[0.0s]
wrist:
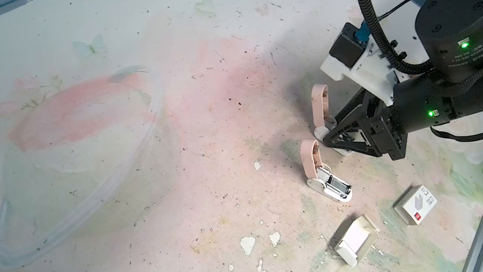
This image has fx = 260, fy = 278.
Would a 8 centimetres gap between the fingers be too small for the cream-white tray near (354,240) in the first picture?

No

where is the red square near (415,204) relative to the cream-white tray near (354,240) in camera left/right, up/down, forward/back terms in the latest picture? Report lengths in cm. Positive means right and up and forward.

(+9.5, +4.1, +2.4)

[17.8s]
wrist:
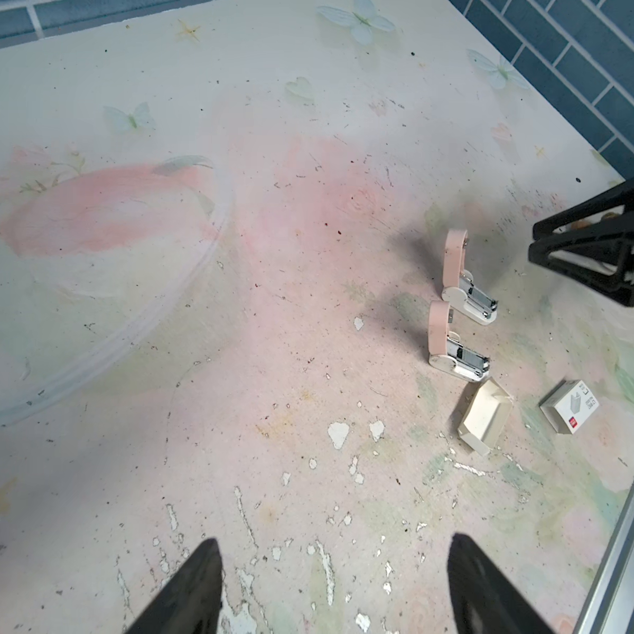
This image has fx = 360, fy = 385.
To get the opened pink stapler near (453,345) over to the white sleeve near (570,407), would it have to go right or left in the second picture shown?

right

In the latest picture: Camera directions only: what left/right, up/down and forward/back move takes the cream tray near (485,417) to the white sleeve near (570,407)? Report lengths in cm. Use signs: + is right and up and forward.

(+9.8, +0.5, +2.7)

